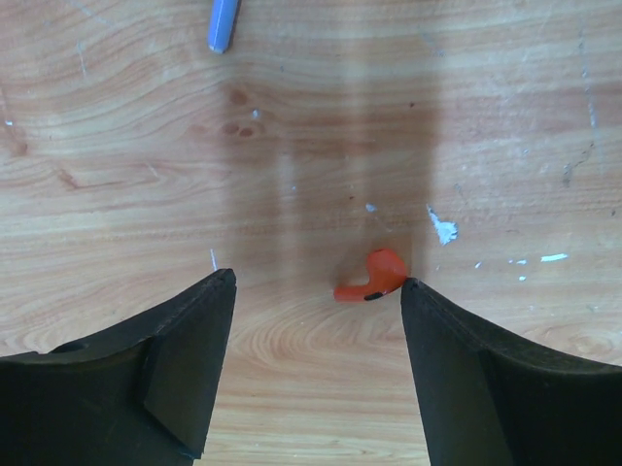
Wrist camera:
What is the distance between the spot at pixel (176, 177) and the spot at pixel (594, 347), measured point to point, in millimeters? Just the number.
183

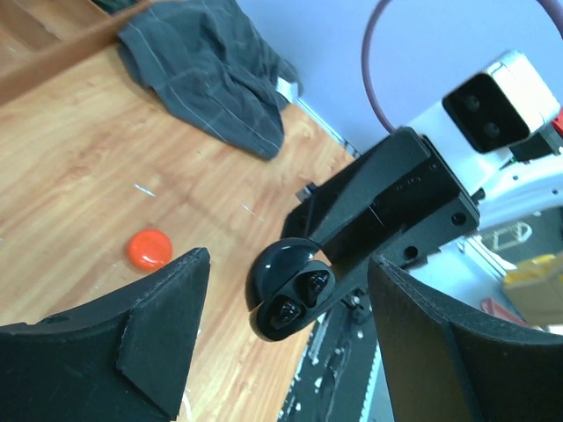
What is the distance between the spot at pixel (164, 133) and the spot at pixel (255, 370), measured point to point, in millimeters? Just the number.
342

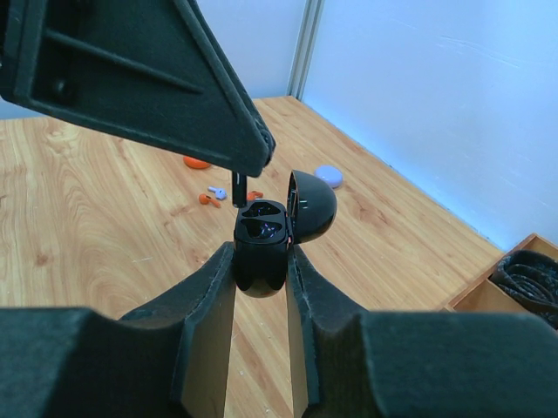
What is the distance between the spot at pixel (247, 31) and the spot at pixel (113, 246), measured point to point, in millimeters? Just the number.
561

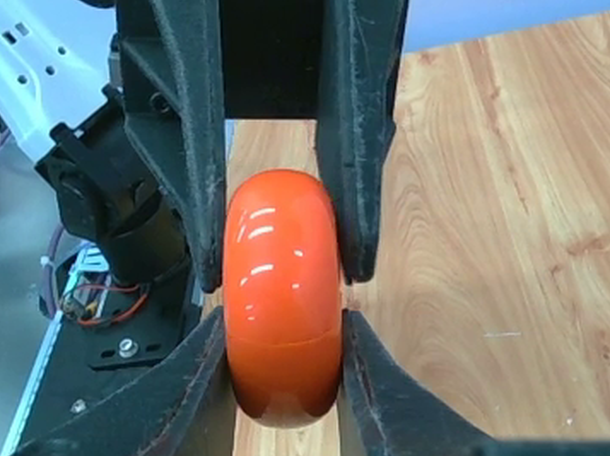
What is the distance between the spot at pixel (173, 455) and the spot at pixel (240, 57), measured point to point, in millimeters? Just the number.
129

